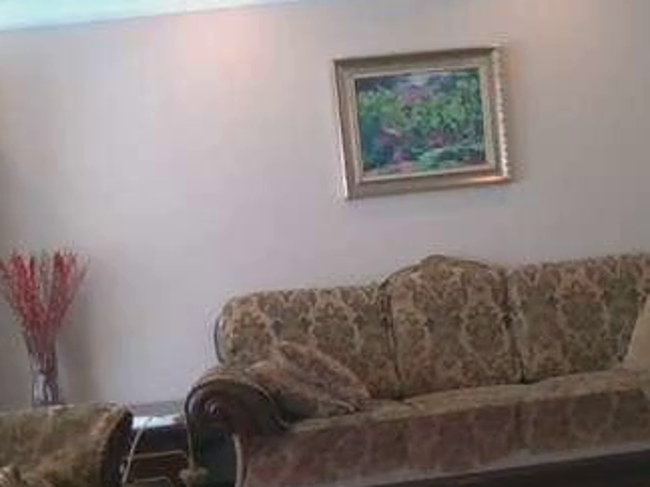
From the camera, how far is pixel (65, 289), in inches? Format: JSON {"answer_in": 139.2}
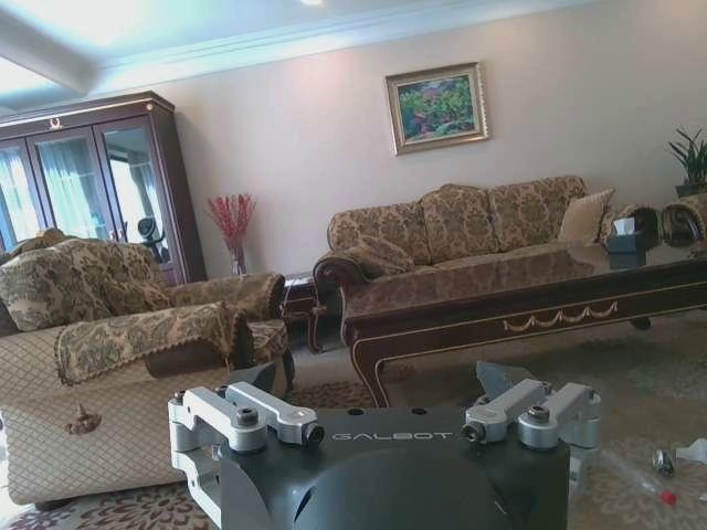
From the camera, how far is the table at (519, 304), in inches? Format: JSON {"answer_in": 66.1}
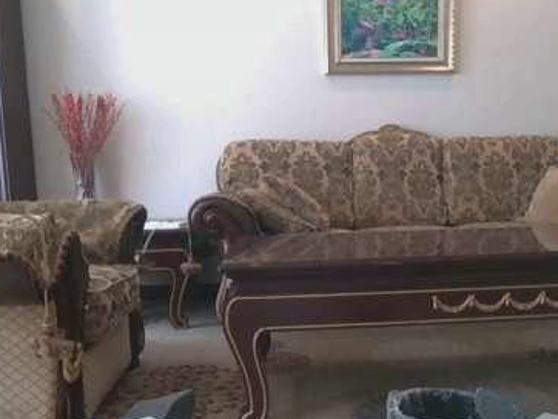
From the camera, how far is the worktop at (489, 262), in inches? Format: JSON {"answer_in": 67.1}
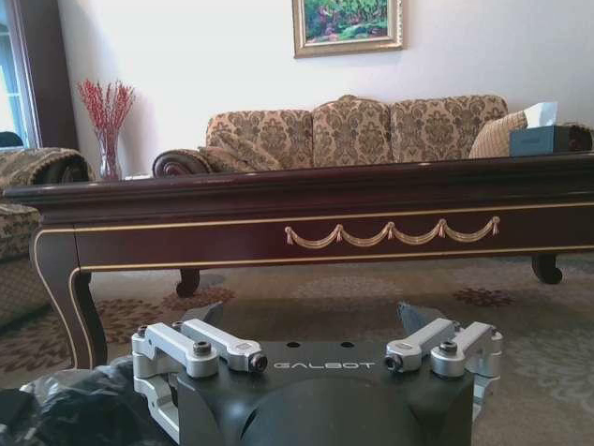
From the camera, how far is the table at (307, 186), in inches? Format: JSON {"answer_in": 30.2}
